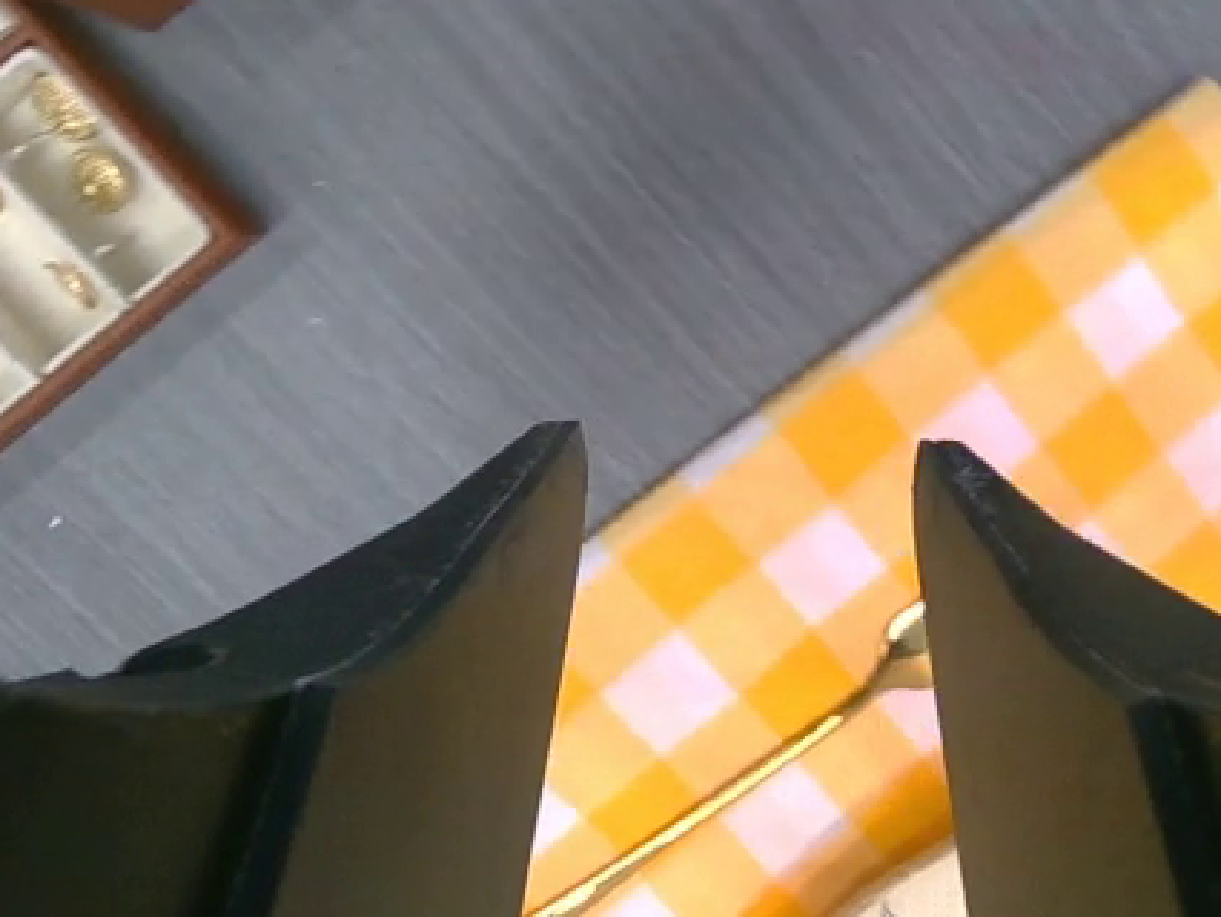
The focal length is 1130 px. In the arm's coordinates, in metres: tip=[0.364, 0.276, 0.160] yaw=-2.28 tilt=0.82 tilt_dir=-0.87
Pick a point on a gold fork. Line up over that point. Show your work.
Gold fork: at (904, 669)
Spot straight below the gripper: (660, 356)
Error right in the picture ≈ 0.066 m
Error up in the picture ≈ -0.086 m
Picture right, in the arm's axes = (cos(yaw), sin(yaw)) = (cos(-2.28), sin(-2.28)) = (-0.651, -0.759)
Picture up, in the arm's axes = (-sin(yaw), cos(yaw)) = (0.759, -0.651)
Move = error right × picture right + error up × picture up = 0.066 × (-0.651, -0.759) + (-0.086) × (0.759, -0.651) = (-0.108, 0.006) m
Target = tip + move = (0.364, 0.276) + (-0.108, 0.006) = (0.256, 0.282) m
Length of the move = √((-0.108)² + 0.006²) = 0.108 m
Lined up before the move (within 0.02 m)? 0.108 ≥ 0.02, so no
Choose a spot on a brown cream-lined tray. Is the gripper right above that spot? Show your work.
Brown cream-lined tray: at (24, 224)
Spot straight below the gripper: (660, 356)
Error right in the picture ≈ -0.144 m
Error up in the picture ≈ 0.032 m
Picture right, in the arm's axes = (cos(yaw), sin(yaw)) = (cos(-2.28), sin(-2.28)) = (-0.651, -0.759)
Picture up, in the arm's axes = (-sin(yaw), cos(yaw)) = (0.759, -0.651)
Move = error right × picture right + error up × picture up = -0.144 × (-0.651, -0.759) + 0.032 × (0.759, -0.651) = (0.118, 0.088) m
Target = tip + move = (0.364, 0.276) + (0.118, 0.088) = (0.482, 0.364) m
Length of the move = √(0.118² + 0.088²) = 0.147 m
Lined up (within 0.02 m)? 0.147 ≥ 0.02, so no
